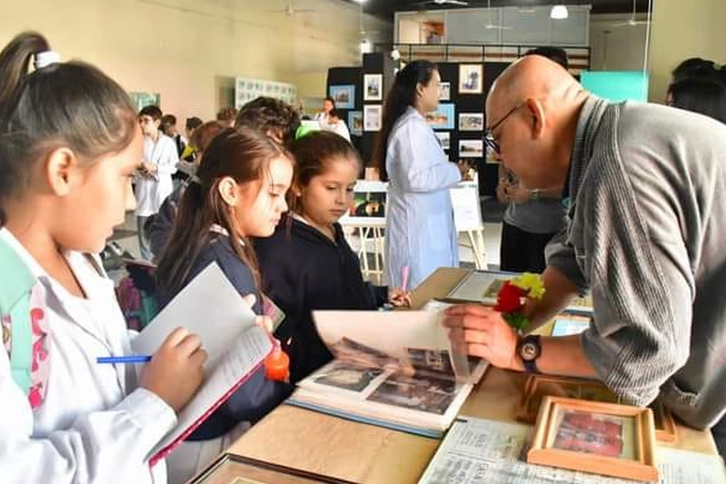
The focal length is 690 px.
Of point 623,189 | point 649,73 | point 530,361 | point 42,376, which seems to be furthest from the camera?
point 649,73

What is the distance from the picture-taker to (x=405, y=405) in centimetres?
107

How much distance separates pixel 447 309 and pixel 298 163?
0.81m

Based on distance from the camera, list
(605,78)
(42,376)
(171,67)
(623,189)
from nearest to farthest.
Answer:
1. (42,376)
2. (623,189)
3. (605,78)
4. (171,67)

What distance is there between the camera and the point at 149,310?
5.31 ft

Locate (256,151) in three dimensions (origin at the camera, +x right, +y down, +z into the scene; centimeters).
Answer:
(-23, -20, 148)

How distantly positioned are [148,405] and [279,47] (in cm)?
1129

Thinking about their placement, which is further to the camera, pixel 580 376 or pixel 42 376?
pixel 580 376

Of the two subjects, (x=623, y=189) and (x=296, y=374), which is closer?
(x=623, y=189)

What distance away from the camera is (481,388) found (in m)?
1.19

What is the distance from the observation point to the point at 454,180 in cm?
302

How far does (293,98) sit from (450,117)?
10.6 feet

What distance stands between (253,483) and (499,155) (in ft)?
2.31

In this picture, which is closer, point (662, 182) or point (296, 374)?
point (662, 182)

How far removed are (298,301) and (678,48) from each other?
2004 mm

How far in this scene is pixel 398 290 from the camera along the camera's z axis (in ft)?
6.40

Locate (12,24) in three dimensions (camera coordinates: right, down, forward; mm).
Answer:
(-3292, -2047, 6439)

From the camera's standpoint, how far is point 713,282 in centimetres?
101

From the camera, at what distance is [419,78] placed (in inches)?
117

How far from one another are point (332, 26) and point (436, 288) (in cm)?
1234

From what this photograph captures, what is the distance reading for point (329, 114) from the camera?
26.1ft

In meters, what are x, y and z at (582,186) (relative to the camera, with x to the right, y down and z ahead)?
(0.32, -0.08, 1.01)

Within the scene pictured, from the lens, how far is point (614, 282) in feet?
3.13
